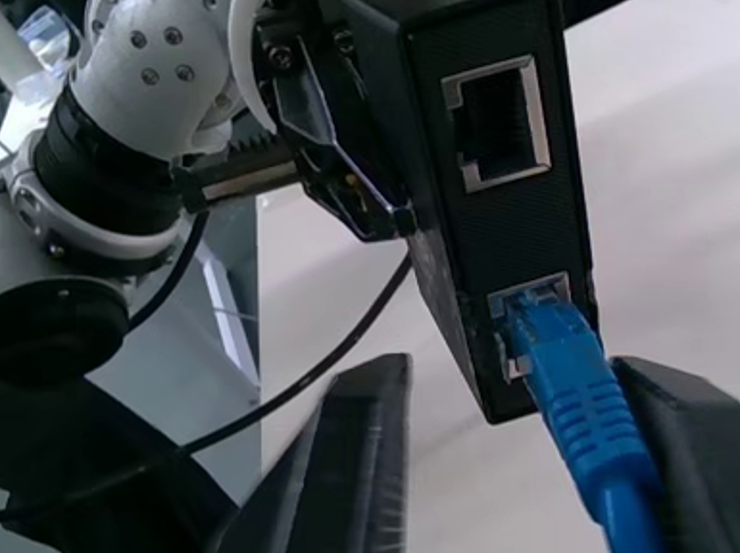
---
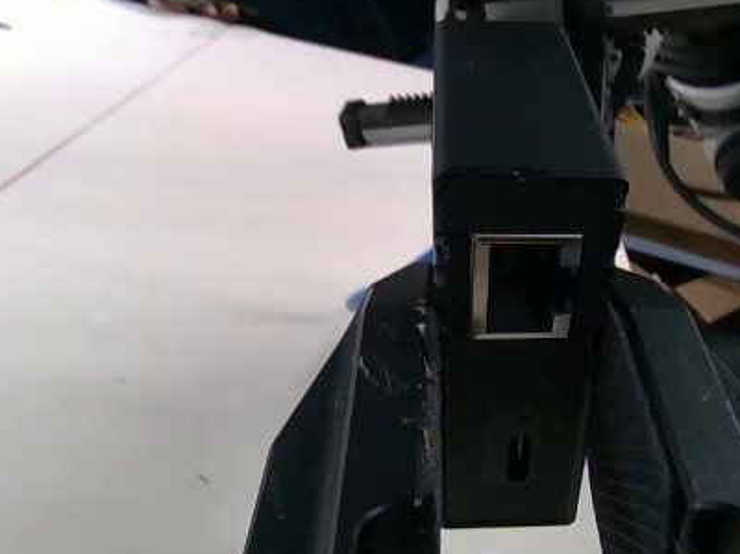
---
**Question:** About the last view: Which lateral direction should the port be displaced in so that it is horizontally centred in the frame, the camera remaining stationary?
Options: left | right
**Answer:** left

